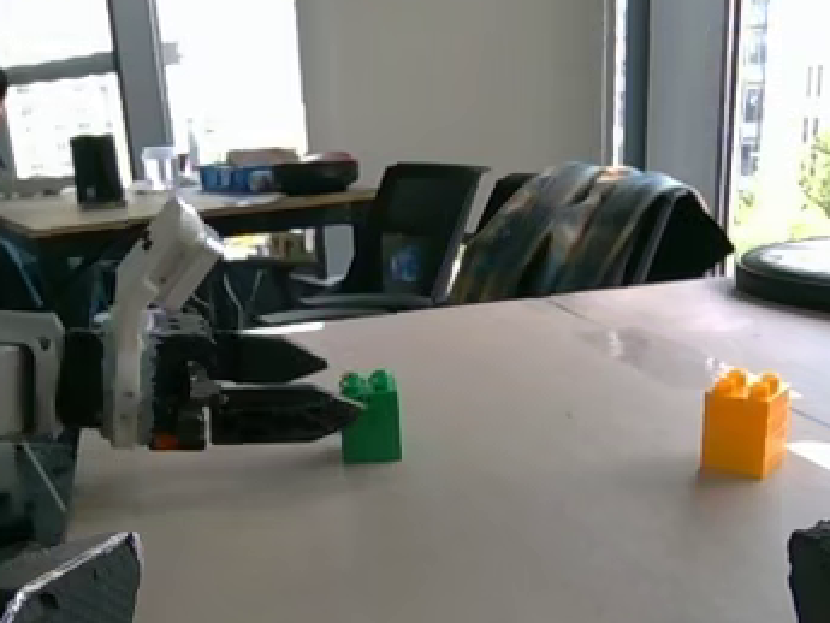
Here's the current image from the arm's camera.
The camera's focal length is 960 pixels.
**Would a 0.084 metres slot accommodate the yellow cube at (747, 419) widthwise?
[A] No [B] Yes**
[B]

**Not the pixel distance, the real one: how far is the yellow cube at (747, 419) from the green cube at (374, 441)?
[A] 0.108 metres [B] 0.068 metres [C] 0.174 metres [D] 0.278 metres**
[C]

